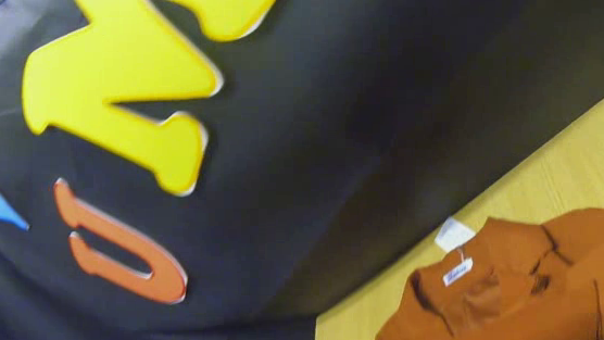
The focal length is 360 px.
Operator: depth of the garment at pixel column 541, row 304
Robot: Around 23.8 cm.
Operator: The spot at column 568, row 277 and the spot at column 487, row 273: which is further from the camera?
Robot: The spot at column 487, row 273.
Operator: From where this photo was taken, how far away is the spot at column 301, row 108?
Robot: Around 32.1 cm.
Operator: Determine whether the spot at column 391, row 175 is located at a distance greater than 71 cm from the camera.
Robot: Nope.
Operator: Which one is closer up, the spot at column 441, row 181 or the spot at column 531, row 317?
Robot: The spot at column 531, row 317.
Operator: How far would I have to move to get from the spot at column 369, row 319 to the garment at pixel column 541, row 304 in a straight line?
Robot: Around 38.4 cm.
